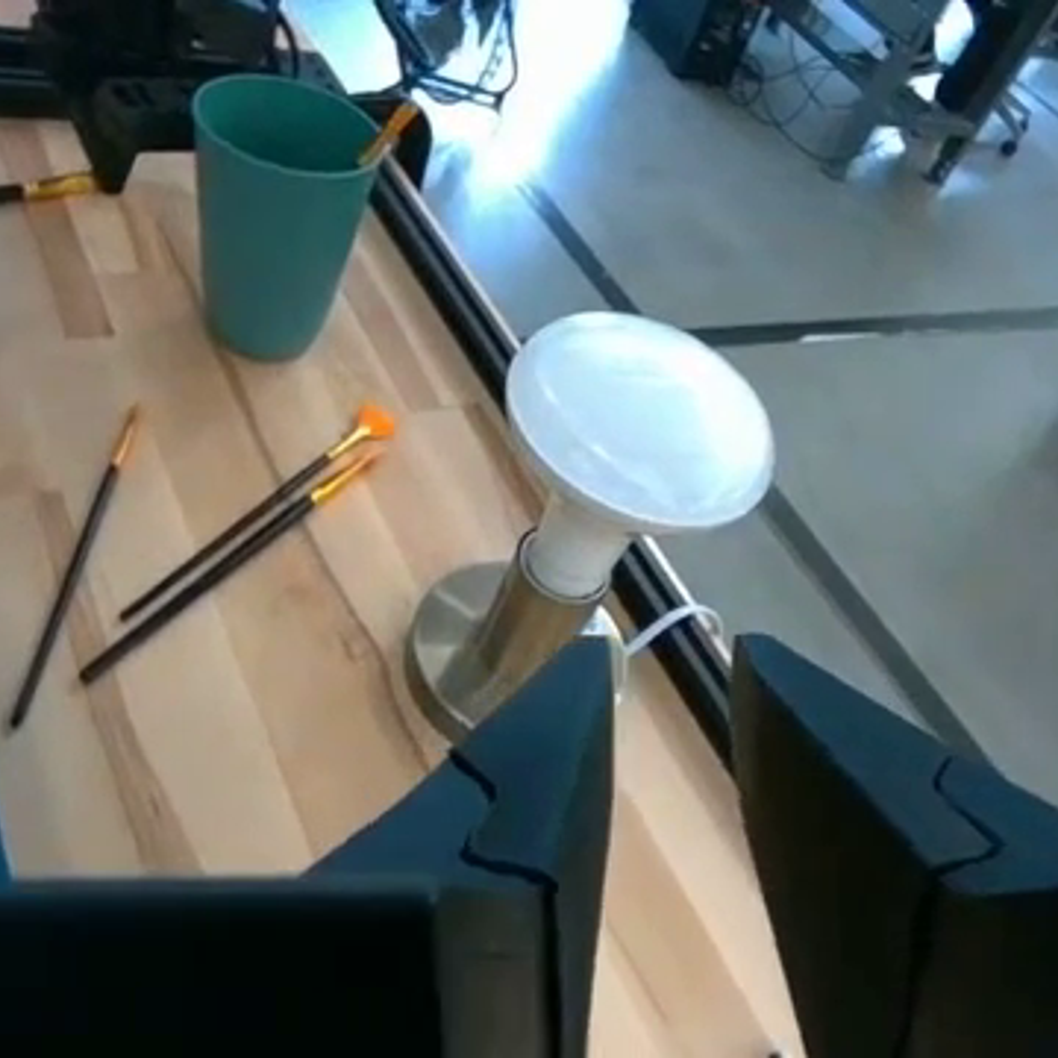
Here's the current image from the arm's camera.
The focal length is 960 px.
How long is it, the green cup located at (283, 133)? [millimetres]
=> Around 138 millimetres long.
